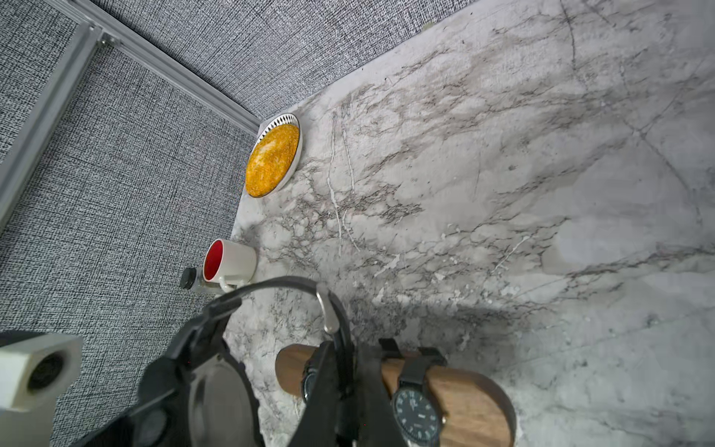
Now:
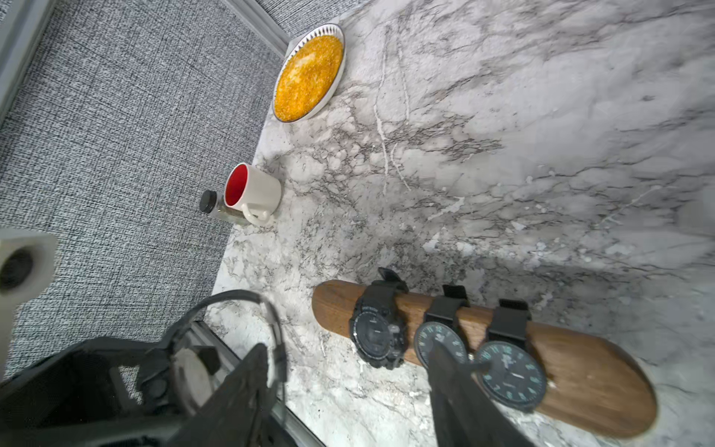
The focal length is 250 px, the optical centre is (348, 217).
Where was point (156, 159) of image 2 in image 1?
[140, 244]
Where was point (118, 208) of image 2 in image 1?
[104, 295]
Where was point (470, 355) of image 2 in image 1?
[391, 402]
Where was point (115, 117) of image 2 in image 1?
[103, 213]
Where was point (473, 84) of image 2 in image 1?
[398, 159]
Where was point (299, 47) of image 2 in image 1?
[264, 135]
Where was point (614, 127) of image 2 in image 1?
[494, 191]
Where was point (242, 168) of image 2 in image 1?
[218, 243]
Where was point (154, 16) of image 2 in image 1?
[139, 124]
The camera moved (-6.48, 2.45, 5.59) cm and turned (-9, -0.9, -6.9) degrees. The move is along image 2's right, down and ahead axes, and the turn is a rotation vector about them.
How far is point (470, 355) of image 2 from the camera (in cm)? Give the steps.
Same point in image 1: (391, 402)
Lens distortion: small, but non-square pixels can throw off triangulation
Depth by eye ≈ 18.6 cm
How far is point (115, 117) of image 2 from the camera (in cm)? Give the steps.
Same point in image 1: (103, 213)
Lens distortion: small, but non-square pixels can throw off triangulation
Depth by eye ≈ 49.8 cm
